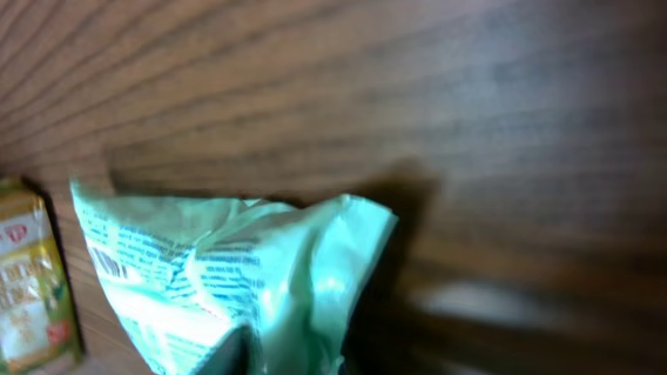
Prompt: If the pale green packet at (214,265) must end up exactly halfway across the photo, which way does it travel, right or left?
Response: Right.

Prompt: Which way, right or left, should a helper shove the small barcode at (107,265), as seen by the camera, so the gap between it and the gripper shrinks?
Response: Right.

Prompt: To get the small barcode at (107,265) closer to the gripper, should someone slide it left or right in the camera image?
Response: Right.

